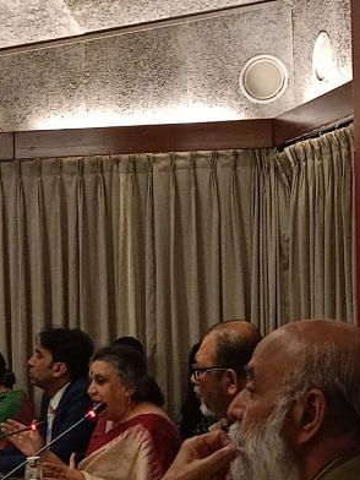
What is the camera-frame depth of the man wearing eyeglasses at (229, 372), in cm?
390.4
